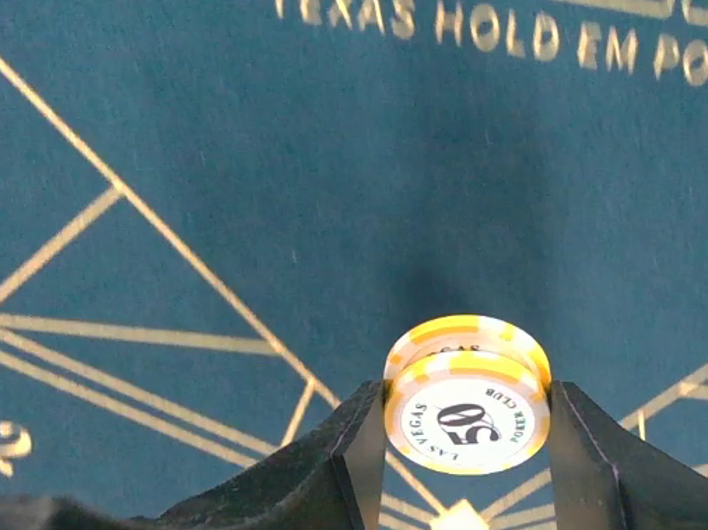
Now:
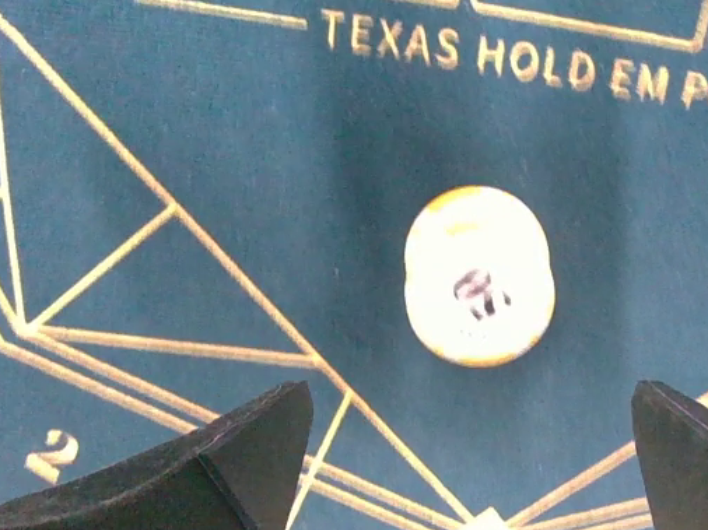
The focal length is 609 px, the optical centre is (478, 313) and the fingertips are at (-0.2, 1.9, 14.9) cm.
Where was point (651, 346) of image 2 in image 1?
[627, 329]
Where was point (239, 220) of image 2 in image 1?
[190, 200]
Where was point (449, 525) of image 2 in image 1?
[422, 517]
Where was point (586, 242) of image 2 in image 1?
[556, 219]
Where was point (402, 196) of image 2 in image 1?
[360, 173]
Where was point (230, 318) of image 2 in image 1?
[184, 303]
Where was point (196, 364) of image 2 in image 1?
[151, 351]
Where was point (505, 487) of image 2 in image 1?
[478, 478]
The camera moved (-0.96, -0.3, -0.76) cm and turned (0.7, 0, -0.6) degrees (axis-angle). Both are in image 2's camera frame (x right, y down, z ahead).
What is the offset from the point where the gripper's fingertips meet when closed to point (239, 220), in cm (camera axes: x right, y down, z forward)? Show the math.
In image 1: (190, 200)
Lens distortion: small
With the camera's turn undone = (190, 200) rotated by (-0.7, 0, 0.6) degrees = (192, 205)
Parallax in x = 192 − 239 = -47 px
Pixels from centre = 192 − 478 = -286 px
Depth = (focal length × move right − pixels from centre × move ahead) ÷ parallax = (609 × (-0.96) − (-286) × (-0.76)) ÷ (-47) = (-584.64 − 217.36) ÷ (-47) = -802 ÷ (-47) = 17.1 cm
Right of the camera = (x − centre x) × depth ÷ focal length = (239 − 478) × 17.1 ÷ 609 = -6.7 cm
Down from the camera = (y − centre y) × depth ÷ focal length = (220 − 313) × 17.1 ÷ 609 = -2.6 cm
Offset = (right, down, depth) − fingertips = (-6.7, -2.6, 17.1) − (-0.2, 1.9, 14.9) = (-6.5, -4.5, 2.2) cm
Is that point where the fingertips would close? no
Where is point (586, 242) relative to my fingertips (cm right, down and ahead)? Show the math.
In image 1: (556, 219)
Lens distortion: small
With the camera's turn undone = (556, 219) rotated by (-0.7, 0, 0.6) degrees = (557, 227)
Parallax in x = 557 − 586 = -29 px
Pixels from centre = 557 − 478 = 79 px
Depth = (focal length × move right − pixels from centre × move ahead) ÷ parallax = (609 × (-0.96) − 79 × (-0.76)) ÷ (-29) = (-584.64 − (-60.04)) ÷ (-29) = -524.6 ÷ (-29) = 18.1 cm
Right of the camera = (x − centre x) × depth ÷ focal length = (586 − 478) × 18.1 ÷ 609 = 3.2 cm
Down from the camera = (y − centre y) × depth ÷ focal length = (242 − 313) × 18.1 ÷ 609 = -2.1 cm
Offset = (right, down, depth) − fingertips = (3.2, -2.1, 18.1) − (-0.2, 1.9, 14.9) = (3.4, -4.0, 3.2) cm
Is that point where the fingertips would close? no
